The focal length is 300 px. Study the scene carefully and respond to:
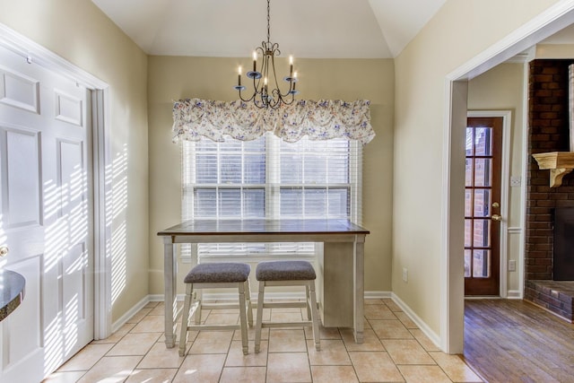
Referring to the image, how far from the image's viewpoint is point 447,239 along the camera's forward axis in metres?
2.21

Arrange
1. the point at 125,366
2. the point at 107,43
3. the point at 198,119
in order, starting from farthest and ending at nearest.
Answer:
the point at 198,119, the point at 107,43, the point at 125,366

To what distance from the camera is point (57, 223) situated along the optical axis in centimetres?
201

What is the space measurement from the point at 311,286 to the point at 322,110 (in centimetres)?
176

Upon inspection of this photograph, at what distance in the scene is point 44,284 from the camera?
6.26 ft

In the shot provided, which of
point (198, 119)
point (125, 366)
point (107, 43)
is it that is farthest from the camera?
point (198, 119)

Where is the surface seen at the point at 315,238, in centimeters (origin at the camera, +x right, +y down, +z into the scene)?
(21, 35, 225)

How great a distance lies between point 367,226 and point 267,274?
4.98ft

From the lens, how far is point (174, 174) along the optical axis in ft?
10.5

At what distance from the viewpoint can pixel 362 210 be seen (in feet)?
10.8

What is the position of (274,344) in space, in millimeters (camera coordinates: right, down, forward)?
(-95, 1199, 2346)

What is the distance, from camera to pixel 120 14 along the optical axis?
8.24 ft

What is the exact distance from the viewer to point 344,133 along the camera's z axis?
10.2ft

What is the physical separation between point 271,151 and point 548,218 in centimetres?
311

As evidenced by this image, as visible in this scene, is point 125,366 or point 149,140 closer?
point 125,366

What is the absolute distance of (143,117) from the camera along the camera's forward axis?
10.1 feet

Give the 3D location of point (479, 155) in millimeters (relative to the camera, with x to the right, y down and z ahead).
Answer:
(2143, -400, 3344)

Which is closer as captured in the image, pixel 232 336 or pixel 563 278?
pixel 232 336

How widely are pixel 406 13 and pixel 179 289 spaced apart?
3.47 metres

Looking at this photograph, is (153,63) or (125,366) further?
(153,63)

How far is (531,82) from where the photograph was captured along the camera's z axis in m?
3.25

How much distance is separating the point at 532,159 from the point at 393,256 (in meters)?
1.83

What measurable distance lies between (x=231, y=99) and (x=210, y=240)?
165 centimetres
